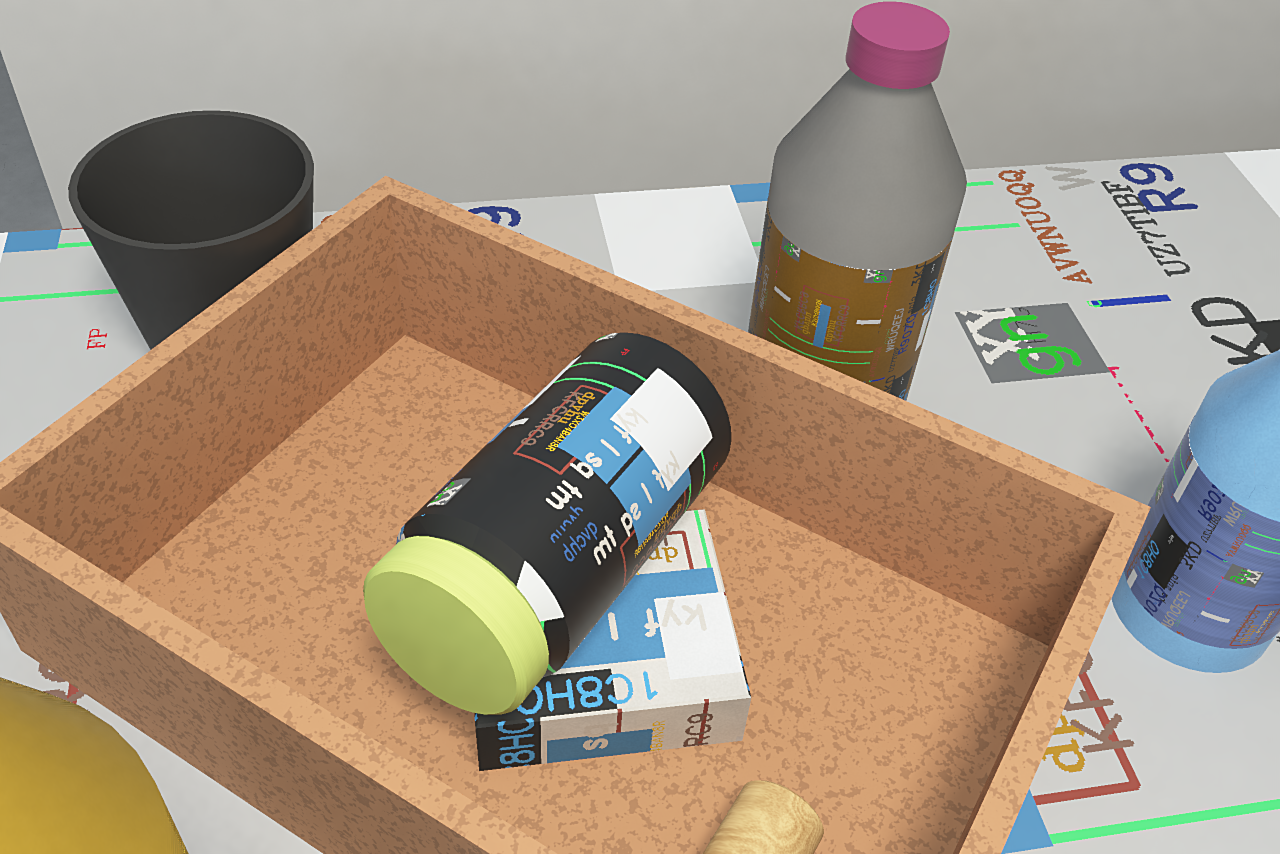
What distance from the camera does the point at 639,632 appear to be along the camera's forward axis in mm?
402

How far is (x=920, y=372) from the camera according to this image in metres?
0.537

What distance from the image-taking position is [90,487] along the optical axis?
1.330ft

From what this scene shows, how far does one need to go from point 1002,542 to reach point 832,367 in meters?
0.085

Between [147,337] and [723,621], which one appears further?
[147,337]

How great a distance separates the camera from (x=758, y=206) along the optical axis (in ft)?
2.009

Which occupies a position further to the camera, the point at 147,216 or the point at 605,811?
the point at 147,216

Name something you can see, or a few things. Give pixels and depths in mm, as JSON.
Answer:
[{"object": "jar", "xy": [548, 523], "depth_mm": 356}]

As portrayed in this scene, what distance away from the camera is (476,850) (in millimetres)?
306

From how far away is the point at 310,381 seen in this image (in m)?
0.487

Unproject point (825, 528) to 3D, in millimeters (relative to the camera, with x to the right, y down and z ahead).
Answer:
(68, 37, 464)

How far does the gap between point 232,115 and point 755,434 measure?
9.37 inches

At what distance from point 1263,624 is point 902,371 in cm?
14.6

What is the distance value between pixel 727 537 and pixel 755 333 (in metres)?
0.076

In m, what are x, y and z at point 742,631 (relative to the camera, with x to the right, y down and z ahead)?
(0.035, 0.071, 0.437)

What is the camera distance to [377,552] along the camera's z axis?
45.3 centimetres

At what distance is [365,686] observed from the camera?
16.34 inches

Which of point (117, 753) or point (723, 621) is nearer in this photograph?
point (117, 753)
